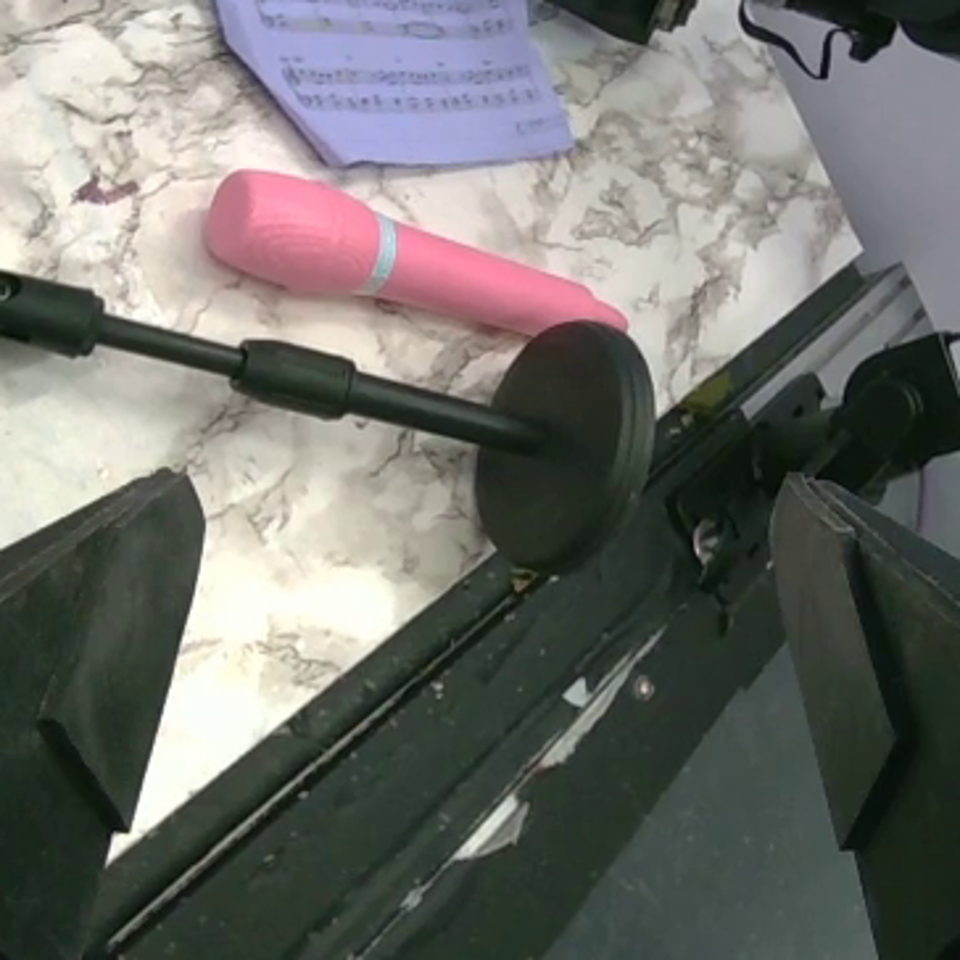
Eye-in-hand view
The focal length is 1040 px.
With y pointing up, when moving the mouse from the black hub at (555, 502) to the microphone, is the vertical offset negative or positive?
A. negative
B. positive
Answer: B
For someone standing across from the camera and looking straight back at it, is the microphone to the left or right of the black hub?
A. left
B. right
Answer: B
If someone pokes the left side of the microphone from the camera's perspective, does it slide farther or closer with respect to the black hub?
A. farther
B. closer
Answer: B
